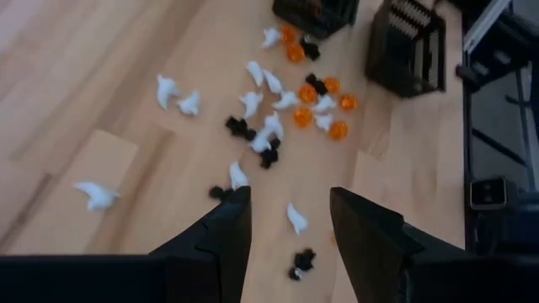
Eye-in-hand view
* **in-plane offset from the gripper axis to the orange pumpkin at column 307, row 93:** Right by 3.5 cm and up by 0.9 cm.
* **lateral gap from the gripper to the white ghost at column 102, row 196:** Left by 15.2 cm.
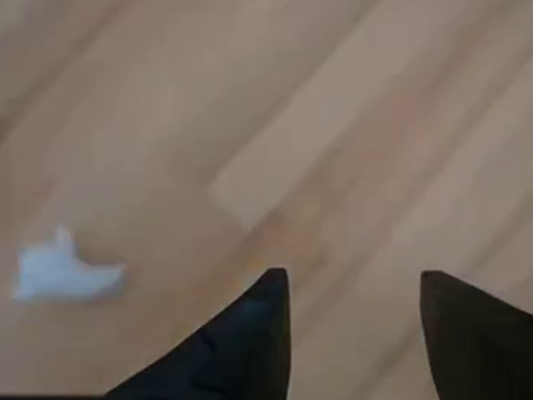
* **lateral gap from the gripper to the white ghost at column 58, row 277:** Left by 9.5 cm.
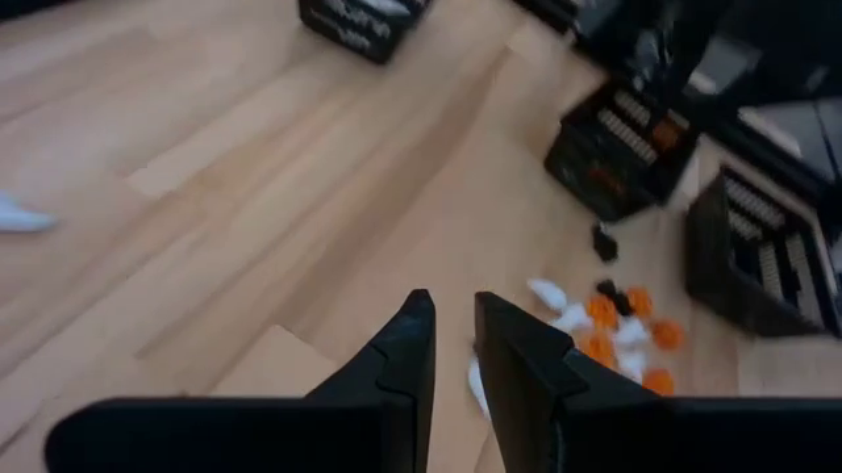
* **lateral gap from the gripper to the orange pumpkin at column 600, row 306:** Right by 12.2 cm.
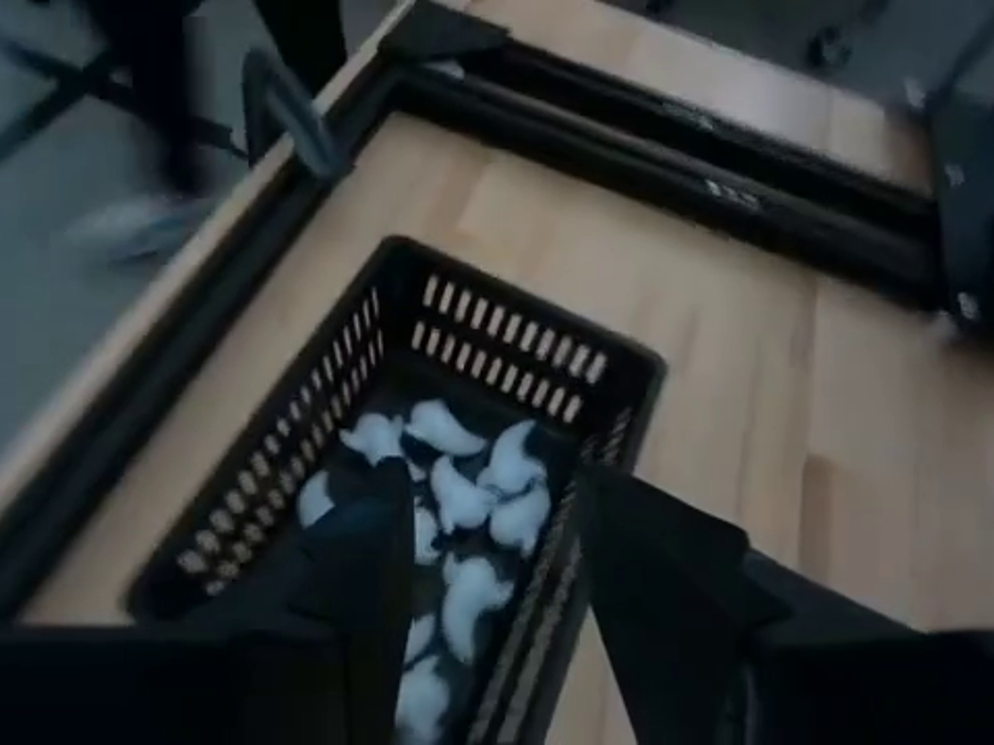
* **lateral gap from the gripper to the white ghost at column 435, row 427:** Left by 1.7 cm.
